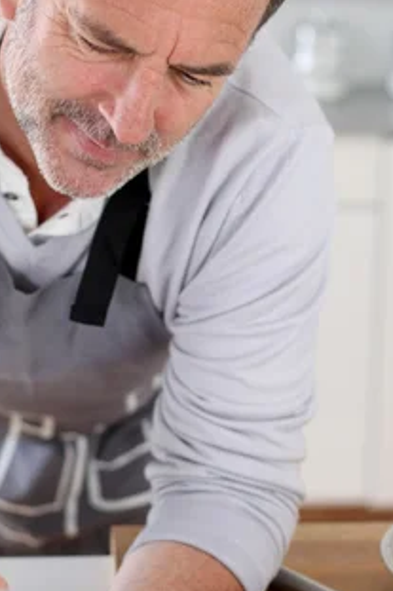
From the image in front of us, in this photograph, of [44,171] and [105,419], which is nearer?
[44,171]

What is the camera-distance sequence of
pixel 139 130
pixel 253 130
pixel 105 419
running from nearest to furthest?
pixel 139 130 < pixel 253 130 < pixel 105 419

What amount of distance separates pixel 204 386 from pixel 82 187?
235 millimetres

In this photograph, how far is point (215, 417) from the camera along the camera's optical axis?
1385 mm

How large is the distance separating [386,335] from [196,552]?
2.02 m

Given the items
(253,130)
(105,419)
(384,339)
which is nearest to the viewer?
(253,130)

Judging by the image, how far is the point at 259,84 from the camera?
1448 millimetres

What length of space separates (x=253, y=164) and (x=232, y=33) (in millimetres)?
222

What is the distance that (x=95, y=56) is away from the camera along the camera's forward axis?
118 centimetres

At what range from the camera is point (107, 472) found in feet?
5.79

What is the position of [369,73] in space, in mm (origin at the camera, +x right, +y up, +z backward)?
(435, 560, -3721)

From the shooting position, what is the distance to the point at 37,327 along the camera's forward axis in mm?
1513

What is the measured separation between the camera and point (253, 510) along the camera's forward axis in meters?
1.33

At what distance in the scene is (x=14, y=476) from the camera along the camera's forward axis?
1.74 m

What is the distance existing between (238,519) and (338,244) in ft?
6.30

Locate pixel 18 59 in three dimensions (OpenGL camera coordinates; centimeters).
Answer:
(-16, 21, -128)

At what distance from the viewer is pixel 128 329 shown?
152cm

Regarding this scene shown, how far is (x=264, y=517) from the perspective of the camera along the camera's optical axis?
132cm

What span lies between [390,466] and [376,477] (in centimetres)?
4

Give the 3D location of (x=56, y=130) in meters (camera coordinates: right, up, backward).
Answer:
(-0.12, 0.14, -1.26)

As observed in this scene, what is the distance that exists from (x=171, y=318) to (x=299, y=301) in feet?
0.49

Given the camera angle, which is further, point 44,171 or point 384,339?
point 384,339
